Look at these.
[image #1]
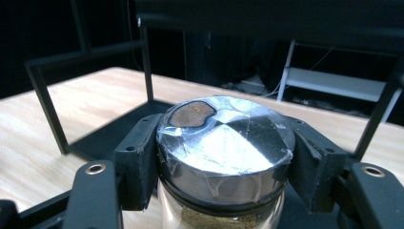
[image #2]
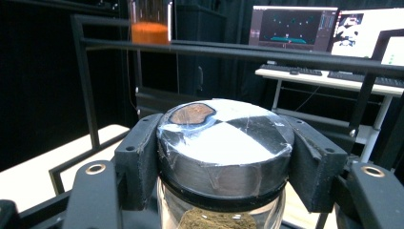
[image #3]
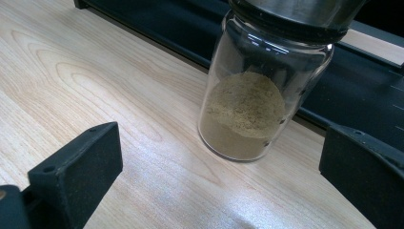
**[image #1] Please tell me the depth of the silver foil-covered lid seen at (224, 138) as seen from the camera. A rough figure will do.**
roughly 3 inches

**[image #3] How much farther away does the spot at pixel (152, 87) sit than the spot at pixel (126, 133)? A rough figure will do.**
roughly 2 inches

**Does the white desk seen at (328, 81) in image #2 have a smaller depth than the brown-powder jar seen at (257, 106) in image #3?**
no

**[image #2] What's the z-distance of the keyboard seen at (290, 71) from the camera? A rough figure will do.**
roughly 64 inches

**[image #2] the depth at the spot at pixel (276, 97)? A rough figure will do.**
roughly 71 inches

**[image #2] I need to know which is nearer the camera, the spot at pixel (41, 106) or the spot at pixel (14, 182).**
the spot at pixel (14, 182)

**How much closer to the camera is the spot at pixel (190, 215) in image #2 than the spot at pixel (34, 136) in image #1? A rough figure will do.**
10 inches

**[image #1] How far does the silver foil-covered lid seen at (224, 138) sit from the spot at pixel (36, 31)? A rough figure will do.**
roughly 53 inches

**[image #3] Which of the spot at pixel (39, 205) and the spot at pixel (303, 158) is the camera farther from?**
the spot at pixel (303, 158)

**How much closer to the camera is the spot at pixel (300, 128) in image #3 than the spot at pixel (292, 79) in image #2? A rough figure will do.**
51 inches

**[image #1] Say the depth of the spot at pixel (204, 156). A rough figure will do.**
roughly 3 inches

